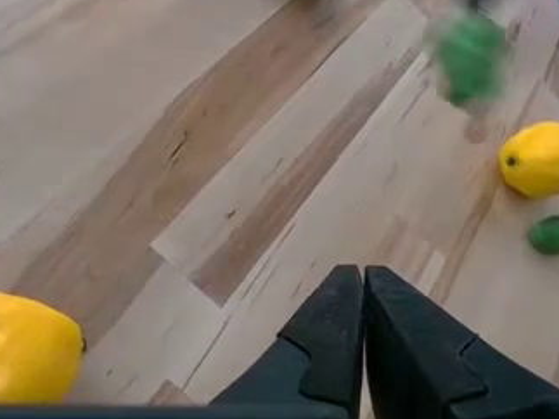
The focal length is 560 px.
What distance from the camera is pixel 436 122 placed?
0.371m

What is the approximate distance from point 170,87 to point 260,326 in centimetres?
13.3

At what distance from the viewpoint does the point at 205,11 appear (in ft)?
1.076

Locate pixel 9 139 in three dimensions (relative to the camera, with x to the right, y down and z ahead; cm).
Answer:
(-11.9, -3.1, 25.5)

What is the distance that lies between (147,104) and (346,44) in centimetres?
14.6

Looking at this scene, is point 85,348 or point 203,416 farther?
point 85,348

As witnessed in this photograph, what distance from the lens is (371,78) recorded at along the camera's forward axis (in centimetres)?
36.1

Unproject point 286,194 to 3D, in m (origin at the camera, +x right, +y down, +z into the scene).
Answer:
(0.004, -0.008, 0.301)

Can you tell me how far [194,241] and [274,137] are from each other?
79 mm

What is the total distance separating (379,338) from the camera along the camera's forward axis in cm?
8.3

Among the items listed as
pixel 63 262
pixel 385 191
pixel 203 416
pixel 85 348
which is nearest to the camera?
pixel 203 416

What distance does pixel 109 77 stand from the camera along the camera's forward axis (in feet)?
0.939

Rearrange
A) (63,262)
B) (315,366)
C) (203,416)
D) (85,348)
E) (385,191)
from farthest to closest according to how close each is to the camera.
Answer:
(385,191) → (63,262) → (85,348) → (315,366) → (203,416)

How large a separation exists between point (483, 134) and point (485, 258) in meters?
0.096

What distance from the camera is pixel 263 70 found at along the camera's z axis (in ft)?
1.076

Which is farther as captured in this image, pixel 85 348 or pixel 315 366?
pixel 85 348

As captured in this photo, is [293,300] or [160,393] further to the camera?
[293,300]

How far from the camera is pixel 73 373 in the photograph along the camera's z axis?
0.205 m

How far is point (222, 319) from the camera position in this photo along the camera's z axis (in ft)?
0.856

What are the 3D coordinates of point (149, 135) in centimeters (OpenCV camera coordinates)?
(-6.4, -3.7, 28.2)

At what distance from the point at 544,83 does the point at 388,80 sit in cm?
16.2

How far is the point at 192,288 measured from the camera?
26.1 centimetres

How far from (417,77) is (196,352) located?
0.793ft
